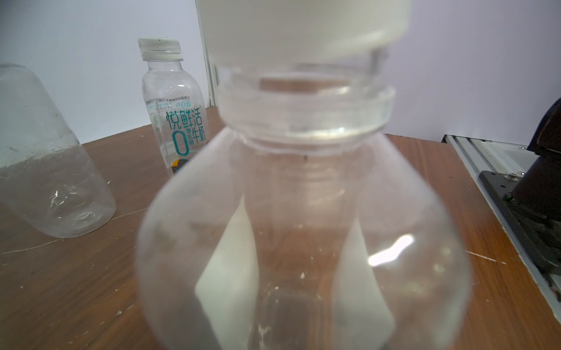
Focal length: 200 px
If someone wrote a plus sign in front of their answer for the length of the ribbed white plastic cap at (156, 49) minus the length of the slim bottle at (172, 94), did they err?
Yes.

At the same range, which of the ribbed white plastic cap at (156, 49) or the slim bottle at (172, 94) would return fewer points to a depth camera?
The ribbed white plastic cap.

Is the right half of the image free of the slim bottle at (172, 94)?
Yes.

